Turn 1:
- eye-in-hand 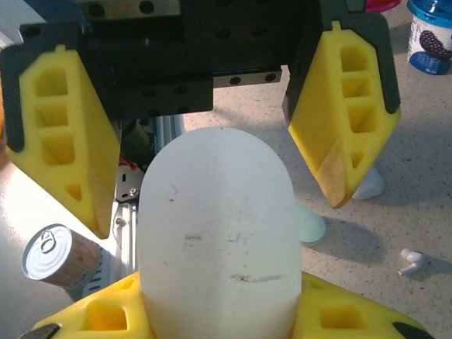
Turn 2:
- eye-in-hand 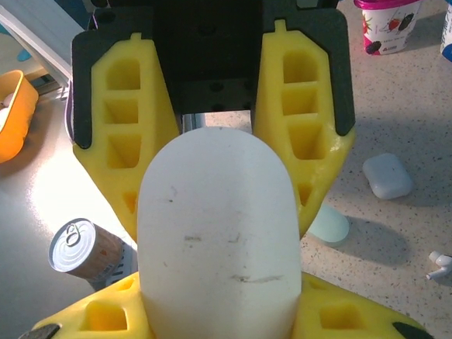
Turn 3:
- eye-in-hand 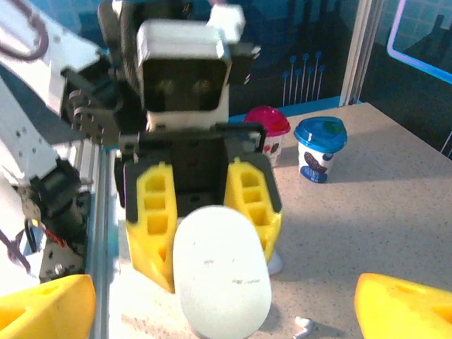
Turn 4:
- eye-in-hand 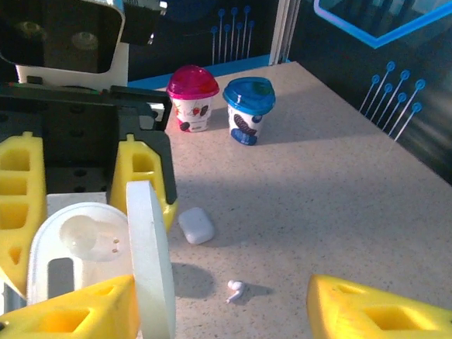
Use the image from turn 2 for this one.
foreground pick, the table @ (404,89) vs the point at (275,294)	point at (275,294)
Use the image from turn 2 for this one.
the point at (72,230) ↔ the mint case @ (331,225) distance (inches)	13.4
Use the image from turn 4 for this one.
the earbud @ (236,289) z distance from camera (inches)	15.8
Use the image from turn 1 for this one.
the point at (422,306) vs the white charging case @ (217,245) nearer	white charging case @ (217,245)
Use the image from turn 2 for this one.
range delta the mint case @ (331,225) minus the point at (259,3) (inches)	9.8
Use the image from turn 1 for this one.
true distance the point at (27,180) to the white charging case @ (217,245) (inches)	24.4
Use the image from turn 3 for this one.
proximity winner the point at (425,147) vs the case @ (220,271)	case @ (220,271)
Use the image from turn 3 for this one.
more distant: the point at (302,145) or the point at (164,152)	point at (302,145)
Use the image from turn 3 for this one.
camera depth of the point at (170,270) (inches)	5.4
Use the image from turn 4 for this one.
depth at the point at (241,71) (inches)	33.8
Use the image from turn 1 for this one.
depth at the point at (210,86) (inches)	6.0
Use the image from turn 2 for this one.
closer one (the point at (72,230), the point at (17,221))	point at (72,230)
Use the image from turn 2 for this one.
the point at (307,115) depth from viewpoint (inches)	3.6
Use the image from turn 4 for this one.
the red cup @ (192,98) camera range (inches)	22.0
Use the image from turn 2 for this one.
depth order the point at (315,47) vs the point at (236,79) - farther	point at (236,79)
